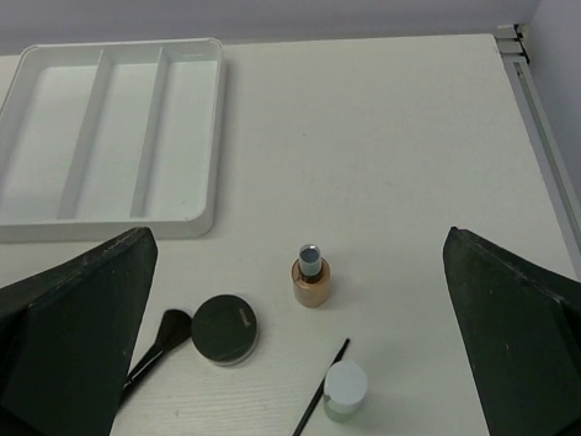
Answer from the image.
Straight-line range from the fingertips to the tan bottle: 281mm.
The distance from the fingertips to the round black compact is 337mm.
